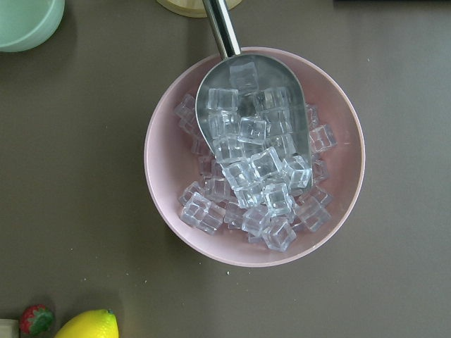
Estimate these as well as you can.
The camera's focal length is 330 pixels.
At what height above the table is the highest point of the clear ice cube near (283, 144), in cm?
approximately 9.0 cm
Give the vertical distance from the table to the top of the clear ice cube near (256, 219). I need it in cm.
approximately 8.4 cm
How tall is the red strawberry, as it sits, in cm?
approximately 2.4 cm
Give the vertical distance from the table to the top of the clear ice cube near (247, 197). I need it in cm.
approximately 8.8 cm
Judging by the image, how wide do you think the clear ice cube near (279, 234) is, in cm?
approximately 2.5 cm
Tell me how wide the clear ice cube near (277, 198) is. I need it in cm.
approximately 2.2 cm
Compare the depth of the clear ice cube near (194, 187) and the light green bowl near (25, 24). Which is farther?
the light green bowl
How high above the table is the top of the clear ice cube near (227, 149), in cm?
approximately 8.7 cm
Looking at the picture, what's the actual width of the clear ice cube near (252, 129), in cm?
approximately 2.4 cm
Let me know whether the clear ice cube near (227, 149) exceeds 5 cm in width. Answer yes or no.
no
